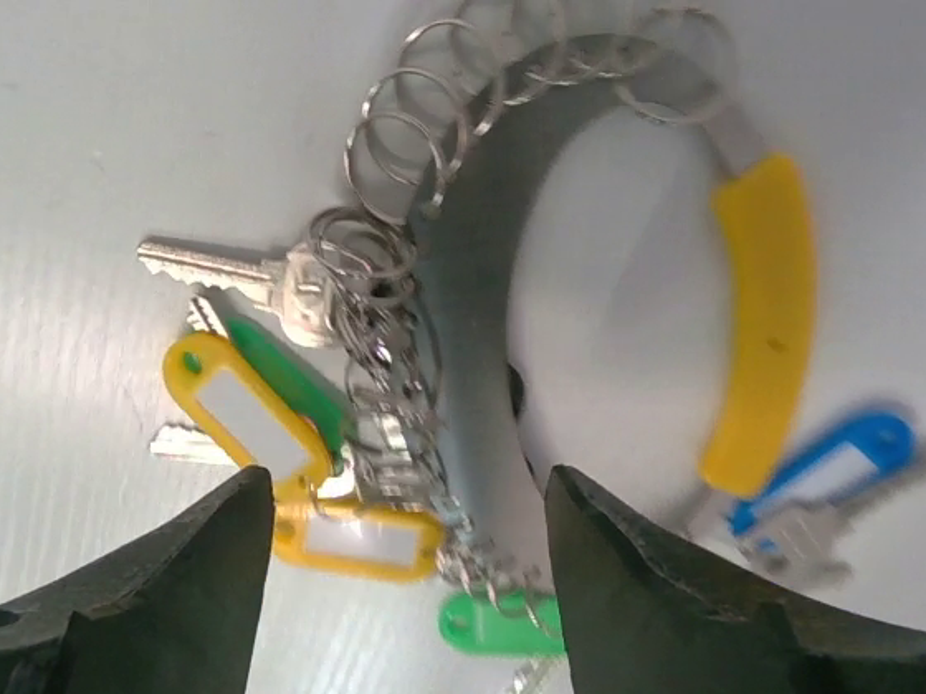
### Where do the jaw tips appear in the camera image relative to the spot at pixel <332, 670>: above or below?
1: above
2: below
1

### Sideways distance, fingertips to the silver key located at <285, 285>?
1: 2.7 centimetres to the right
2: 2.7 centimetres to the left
2

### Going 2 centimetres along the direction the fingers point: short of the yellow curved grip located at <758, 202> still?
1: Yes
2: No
1

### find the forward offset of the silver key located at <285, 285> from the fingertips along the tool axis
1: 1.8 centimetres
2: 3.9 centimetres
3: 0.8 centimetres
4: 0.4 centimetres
2

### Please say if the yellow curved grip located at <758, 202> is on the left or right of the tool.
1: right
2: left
1

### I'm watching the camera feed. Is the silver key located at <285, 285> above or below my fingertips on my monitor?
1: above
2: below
1

